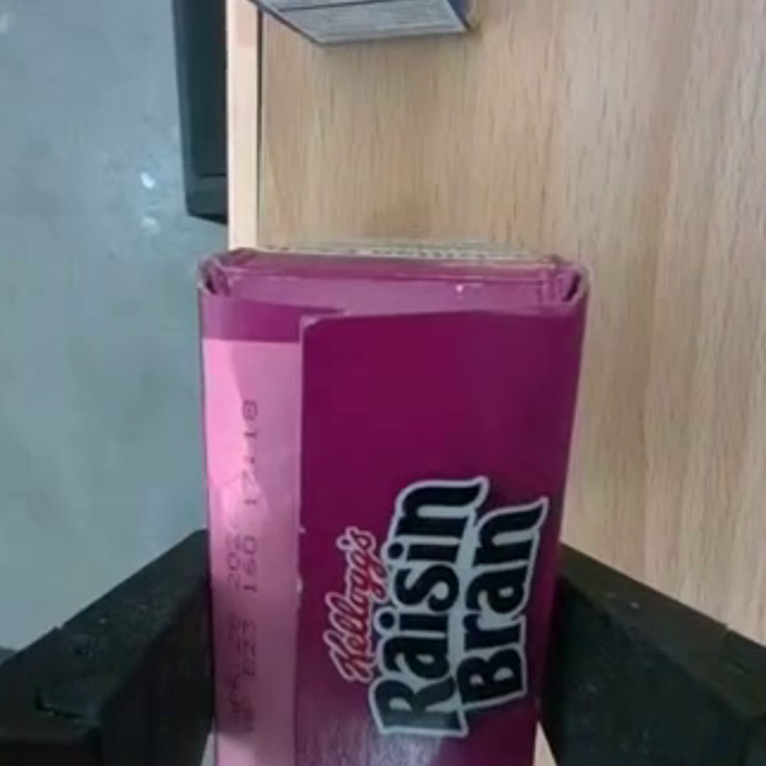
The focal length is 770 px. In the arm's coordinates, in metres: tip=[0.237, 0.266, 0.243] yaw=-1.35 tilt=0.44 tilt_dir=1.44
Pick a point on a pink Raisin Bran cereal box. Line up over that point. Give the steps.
Pink Raisin Bran cereal box: at (400, 541)
Going straight down, the gripper lands at: (370, 562)
Offset right in the picture ≈ 0.012 m
Offset up in the picture ≈ 0.014 m
Picture right, in the arm's axes = (cos(yaw), sin(yaw)) = (cos(-1.35), sin(-1.35)) = (0.219, -0.976)
Picture up, in the arm's axes = (-sin(yaw), cos(yaw)) = (0.976, 0.219)
Move = offset right × picture right + offset up × picture up = 0.012 × (0.219, -0.976) + 0.014 × (0.976, 0.219) = (0.016, -0.009) m
Target = tip + move = (0.237, 0.266) + (0.016, -0.009) = (0.253, 0.257) m
Distance to move = √(0.016² + (-0.009)²) = 0.018 m
Already lined up (within 0.02 m)? 0.018 < 0.02, so yes
